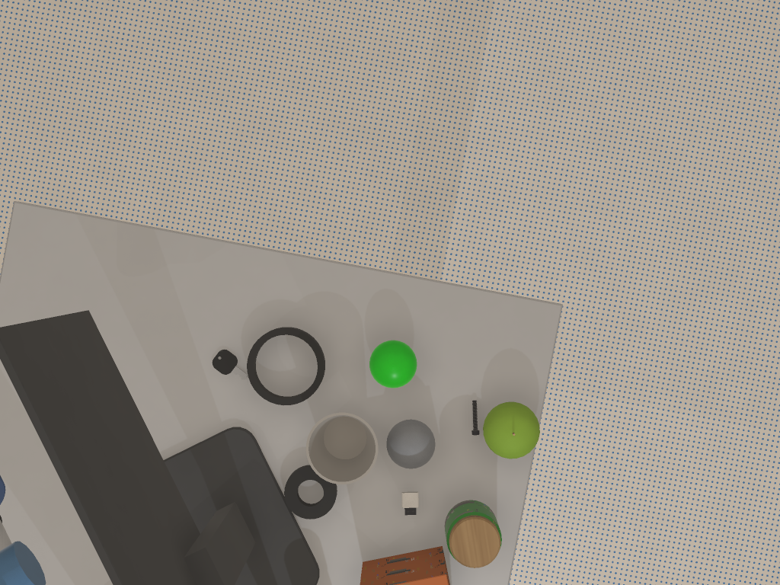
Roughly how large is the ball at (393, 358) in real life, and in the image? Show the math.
Physical span ≈ 5.5 cm
Endpoints: (393, 340), (393, 388)
Span in the image = 388 − 340 = 48 px
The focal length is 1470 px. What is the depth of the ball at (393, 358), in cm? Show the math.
Depth = focal length × physical span ÷ span in the image = 1470 × 5.5 ÷ 48 = 168.4 cm
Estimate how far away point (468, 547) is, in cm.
167.0
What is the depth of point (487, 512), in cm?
171.2
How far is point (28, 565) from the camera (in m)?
1.401
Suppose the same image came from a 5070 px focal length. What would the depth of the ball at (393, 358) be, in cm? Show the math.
Depth = focal length × physical span ÷ span in the image = 5070 × 5.5 ÷ 48 = 580.9 cm
